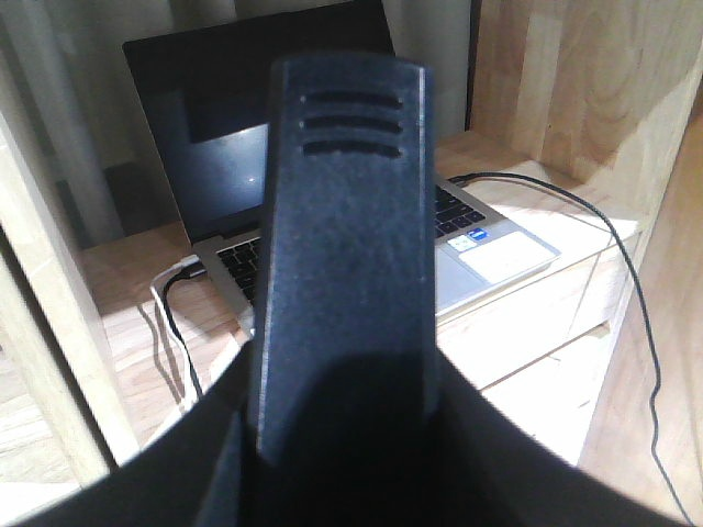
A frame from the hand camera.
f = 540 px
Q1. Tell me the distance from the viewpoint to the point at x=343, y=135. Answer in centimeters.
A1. 9.6

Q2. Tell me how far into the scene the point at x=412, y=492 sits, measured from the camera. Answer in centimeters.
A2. 8.9

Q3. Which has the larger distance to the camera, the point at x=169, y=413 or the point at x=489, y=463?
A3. point at x=169, y=413

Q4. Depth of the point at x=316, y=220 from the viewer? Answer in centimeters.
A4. 9.4

